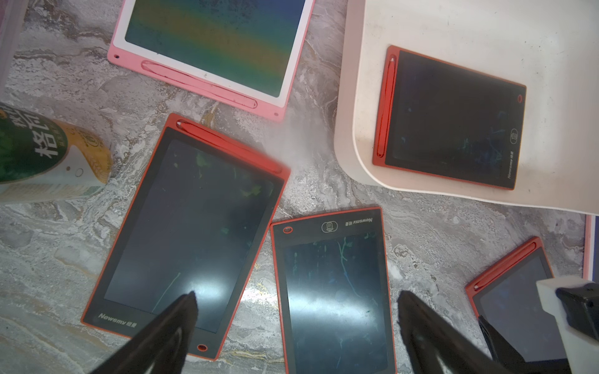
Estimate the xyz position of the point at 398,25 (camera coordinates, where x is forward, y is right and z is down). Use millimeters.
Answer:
(274, 132, -194)

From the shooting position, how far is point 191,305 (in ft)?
0.308

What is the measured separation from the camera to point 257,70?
0.792ft

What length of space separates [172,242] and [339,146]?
207mm

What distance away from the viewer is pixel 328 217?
0.258 m

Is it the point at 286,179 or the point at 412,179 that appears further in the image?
the point at 412,179

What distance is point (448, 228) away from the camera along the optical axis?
0.293m

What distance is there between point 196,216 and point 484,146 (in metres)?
0.385

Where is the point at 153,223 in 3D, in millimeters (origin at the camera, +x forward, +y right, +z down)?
(225, -154, 40)

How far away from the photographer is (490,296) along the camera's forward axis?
30.2 cm

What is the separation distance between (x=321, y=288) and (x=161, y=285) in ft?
0.592

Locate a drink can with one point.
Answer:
(42, 156)

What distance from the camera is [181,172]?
229mm

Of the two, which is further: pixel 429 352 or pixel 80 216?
pixel 80 216

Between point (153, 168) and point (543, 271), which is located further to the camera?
point (543, 271)

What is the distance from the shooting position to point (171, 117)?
0.227 meters

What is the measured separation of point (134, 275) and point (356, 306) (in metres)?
0.257

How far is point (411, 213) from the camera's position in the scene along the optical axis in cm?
28.3
